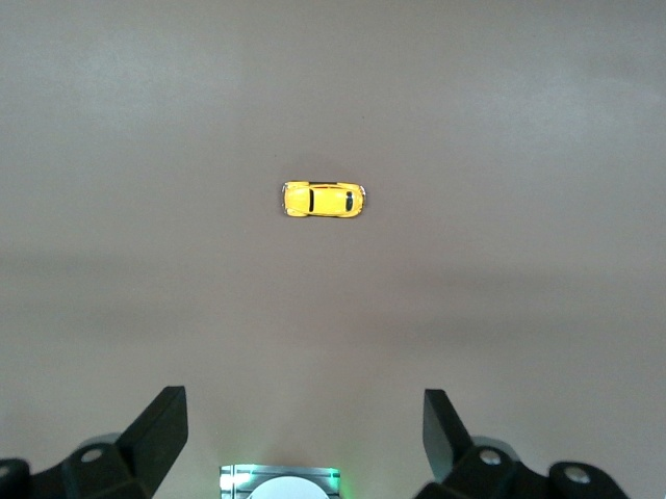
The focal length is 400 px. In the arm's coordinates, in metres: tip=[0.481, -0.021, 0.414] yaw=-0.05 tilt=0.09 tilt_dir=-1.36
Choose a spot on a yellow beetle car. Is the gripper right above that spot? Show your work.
Yellow beetle car: at (340, 200)
Spot straight below the gripper: (318, 234)
Gap right in the picture ≈ 0.032 m
Gap up in the picture ≈ 0.051 m
Picture right, in the arm's axes = (cos(yaw), sin(yaw)) = (cos(-0.05), sin(-0.05)) = (0.999, -0.050)
Picture up, in the arm's axes = (-sin(yaw), cos(yaw)) = (0.050, 0.999)
Move = gap right · picture right + gap up · picture up = 0.032 · (0.999, -0.050) + 0.051 · (0.050, 0.999) = (0.035, 0.049) m
New position = tip + move = (0.481, -0.021) + (0.035, 0.049) = (0.516, 0.028) m
Distance to move = √(0.035² + 0.049²) = 0.060 m
Lined up (within 0.02 m)? 0.060 ≥ 0.02, so no
